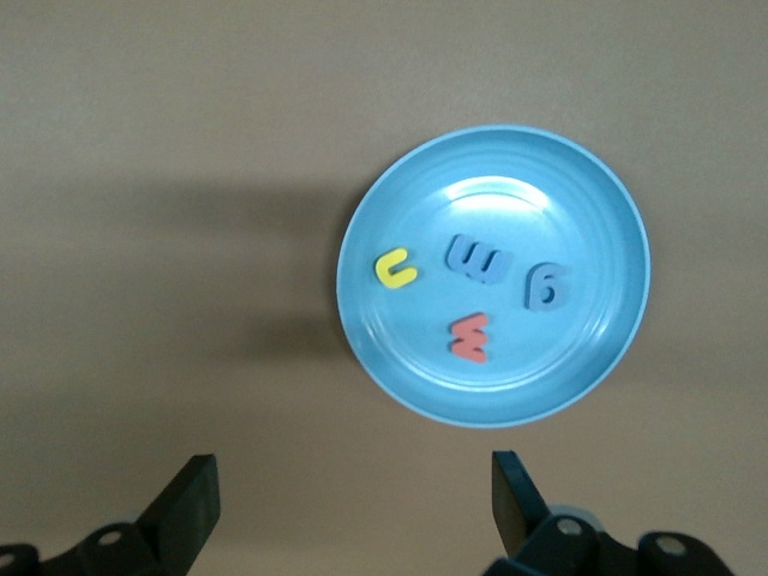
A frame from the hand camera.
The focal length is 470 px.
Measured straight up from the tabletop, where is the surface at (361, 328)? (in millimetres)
Approx. 17 mm
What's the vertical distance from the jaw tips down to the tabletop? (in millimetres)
Approx. 166 mm
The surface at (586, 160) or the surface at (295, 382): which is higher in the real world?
The surface at (586, 160)
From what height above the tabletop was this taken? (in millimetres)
Approx. 309 mm
